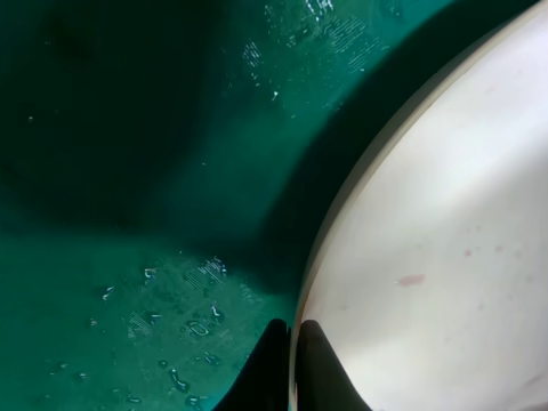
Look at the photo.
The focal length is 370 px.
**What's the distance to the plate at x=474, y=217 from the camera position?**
98 mm

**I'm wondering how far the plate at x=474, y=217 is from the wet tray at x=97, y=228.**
96 mm

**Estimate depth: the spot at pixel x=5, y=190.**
81 mm

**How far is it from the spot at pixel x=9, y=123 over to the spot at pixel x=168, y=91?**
32 mm

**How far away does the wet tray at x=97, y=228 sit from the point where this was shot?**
88 mm

